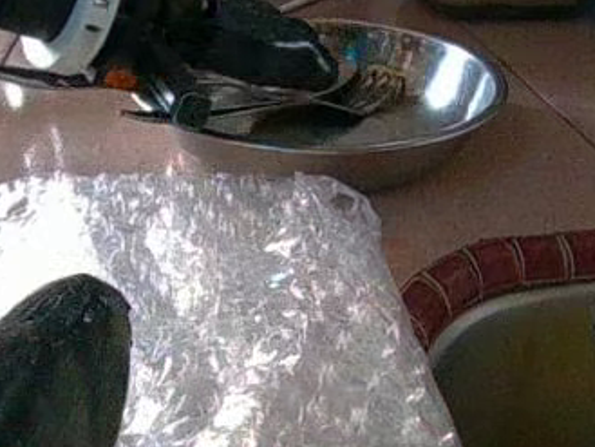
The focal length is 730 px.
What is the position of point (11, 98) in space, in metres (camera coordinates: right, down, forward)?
(-0.148, -0.064, 0.388)

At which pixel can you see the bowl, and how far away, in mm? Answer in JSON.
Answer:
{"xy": [391, 116], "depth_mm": 347}

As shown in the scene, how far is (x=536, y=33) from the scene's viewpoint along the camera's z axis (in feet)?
1.537

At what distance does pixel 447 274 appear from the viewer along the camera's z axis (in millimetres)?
250

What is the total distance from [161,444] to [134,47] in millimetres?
155

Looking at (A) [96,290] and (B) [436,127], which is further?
(B) [436,127]

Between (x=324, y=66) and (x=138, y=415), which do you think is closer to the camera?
(x=138, y=415)

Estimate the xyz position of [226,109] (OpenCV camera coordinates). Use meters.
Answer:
(-0.032, -0.051, 0.333)

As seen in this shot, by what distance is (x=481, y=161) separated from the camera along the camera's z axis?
0.319m

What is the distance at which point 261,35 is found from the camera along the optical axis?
28.9 centimetres

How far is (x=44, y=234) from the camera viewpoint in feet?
0.710

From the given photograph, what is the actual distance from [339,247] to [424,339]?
0.047 m

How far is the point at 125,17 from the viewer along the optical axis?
25.2cm

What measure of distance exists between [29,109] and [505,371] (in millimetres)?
265

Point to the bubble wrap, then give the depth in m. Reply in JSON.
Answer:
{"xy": [246, 388], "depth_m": 0.165}

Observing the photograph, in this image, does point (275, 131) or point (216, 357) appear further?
point (275, 131)

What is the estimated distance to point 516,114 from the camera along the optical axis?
0.362 metres

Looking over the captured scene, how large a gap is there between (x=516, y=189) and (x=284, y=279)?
0.141m

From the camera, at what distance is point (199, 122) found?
275 millimetres
